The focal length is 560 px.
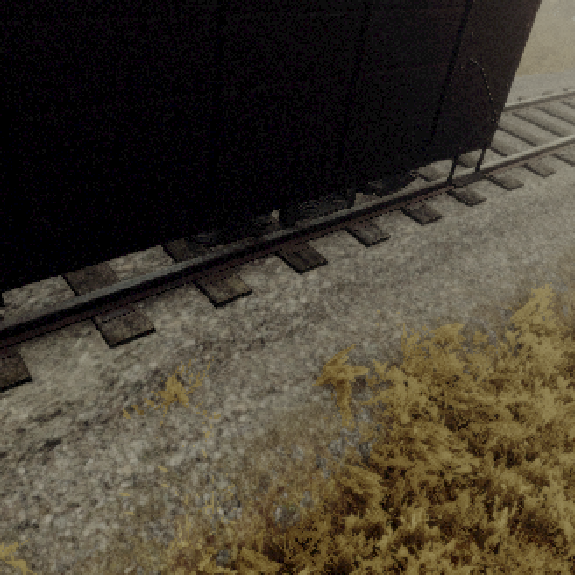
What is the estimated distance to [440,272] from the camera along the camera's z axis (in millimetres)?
6684

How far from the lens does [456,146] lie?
614cm

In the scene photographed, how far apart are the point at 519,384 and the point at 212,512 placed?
3280 mm

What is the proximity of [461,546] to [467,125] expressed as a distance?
4170 millimetres

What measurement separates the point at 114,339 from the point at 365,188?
143 inches

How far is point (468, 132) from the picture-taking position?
613cm

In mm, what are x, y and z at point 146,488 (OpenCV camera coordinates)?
(-990, 1404, 4250)

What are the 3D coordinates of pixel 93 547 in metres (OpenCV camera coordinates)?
(-1.24, 1.67, 3.95)

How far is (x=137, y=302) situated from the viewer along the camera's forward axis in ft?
17.9

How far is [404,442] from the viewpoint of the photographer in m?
4.99

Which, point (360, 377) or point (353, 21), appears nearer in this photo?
point (353, 21)

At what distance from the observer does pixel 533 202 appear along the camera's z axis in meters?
8.20

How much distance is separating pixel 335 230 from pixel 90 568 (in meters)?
4.18

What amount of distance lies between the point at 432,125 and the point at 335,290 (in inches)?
79.2

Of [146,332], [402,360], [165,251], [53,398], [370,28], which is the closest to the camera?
[370,28]

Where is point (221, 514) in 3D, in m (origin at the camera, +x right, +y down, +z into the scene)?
(-0.46, 1.62, 4.29)

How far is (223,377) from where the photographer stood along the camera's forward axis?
5.08m

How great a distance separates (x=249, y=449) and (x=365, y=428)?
1.07 metres

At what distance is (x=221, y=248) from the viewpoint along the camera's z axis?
6.29 meters

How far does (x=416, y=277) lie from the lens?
6543mm

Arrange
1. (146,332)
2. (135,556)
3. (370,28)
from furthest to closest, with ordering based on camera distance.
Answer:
(146,332), (370,28), (135,556)

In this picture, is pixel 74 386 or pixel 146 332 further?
pixel 146 332

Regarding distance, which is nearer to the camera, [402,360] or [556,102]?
[402,360]
